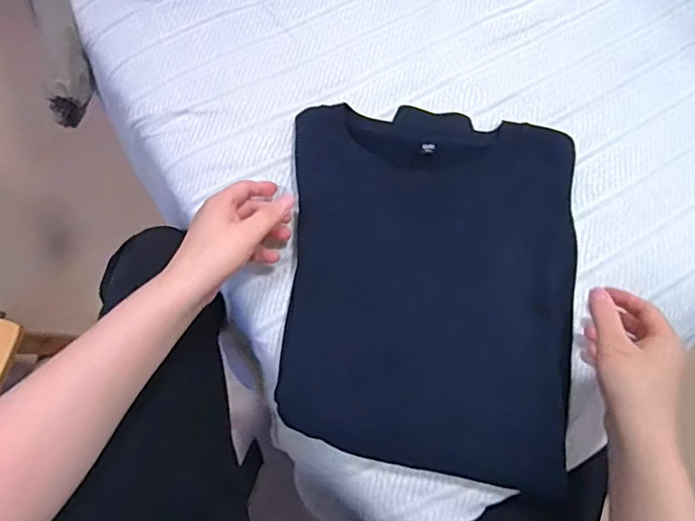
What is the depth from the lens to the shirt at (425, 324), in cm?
51.8
